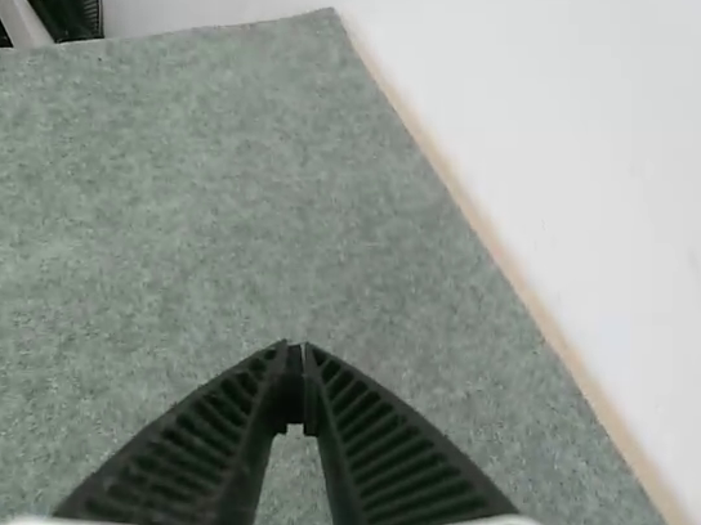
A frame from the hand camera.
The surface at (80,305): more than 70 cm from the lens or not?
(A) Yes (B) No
B

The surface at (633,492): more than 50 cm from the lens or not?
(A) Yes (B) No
B

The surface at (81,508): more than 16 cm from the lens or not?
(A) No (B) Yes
A

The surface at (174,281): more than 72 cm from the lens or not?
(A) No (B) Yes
A

